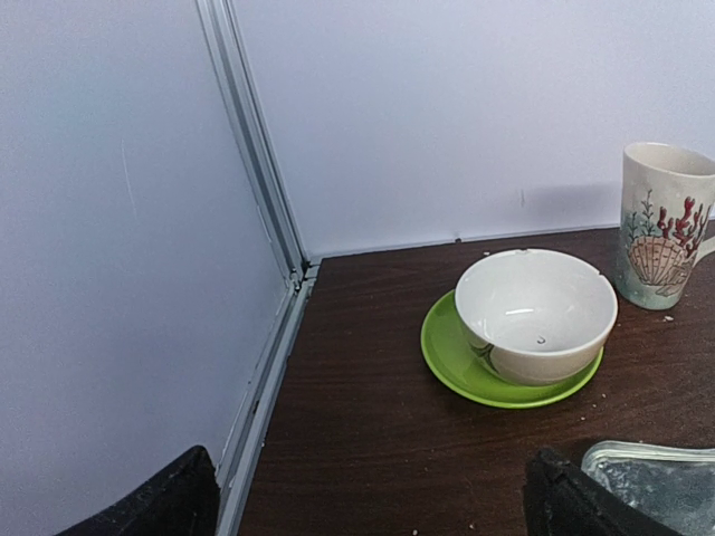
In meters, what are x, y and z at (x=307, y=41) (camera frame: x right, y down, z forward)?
(-0.067, -0.270, 0.366)

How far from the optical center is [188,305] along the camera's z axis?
0.295 metres

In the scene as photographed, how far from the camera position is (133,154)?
23.5cm

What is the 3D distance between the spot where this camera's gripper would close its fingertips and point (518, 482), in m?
0.163

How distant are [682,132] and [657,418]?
39.2cm

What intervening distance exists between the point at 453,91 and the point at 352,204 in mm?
190

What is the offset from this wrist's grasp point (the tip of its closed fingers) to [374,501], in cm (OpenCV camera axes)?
(0.4, 9.0, 11.9)

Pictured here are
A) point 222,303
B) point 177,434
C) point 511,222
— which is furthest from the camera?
point 511,222

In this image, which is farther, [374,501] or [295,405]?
[295,405]

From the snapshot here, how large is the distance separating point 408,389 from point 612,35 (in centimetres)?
45.2

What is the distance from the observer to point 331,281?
0.441 m

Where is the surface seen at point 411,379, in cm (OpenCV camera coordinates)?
(3.6, 8.1, 29.5)

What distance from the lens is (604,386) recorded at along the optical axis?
24.0 centimetres

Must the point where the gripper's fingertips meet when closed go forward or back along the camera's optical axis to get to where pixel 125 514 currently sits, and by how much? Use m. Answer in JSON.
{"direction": "back", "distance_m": 0.038}

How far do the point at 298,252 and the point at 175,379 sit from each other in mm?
279

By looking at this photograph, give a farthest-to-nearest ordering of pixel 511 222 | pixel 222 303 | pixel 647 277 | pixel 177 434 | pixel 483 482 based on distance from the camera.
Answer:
pixel 511 222, pixel 222 303, pixel 647 277, pixel 177 434, pixel 483 482

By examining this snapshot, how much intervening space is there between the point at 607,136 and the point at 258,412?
0.496 metres

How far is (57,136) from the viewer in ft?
0.536

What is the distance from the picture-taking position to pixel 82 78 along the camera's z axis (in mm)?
178

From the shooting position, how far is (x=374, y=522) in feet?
0.657

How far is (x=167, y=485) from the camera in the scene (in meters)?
0.069

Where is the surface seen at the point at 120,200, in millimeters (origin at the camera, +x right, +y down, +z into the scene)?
(-174, -55, 222)

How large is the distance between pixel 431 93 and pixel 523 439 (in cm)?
36.2

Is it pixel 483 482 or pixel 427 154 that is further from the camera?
pixel 427 154

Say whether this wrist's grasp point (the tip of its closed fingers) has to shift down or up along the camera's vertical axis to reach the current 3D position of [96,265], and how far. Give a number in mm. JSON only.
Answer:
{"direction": "up", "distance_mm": 62}

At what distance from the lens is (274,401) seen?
0.993 ft

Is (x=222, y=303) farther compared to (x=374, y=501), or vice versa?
(x=222, y=303)
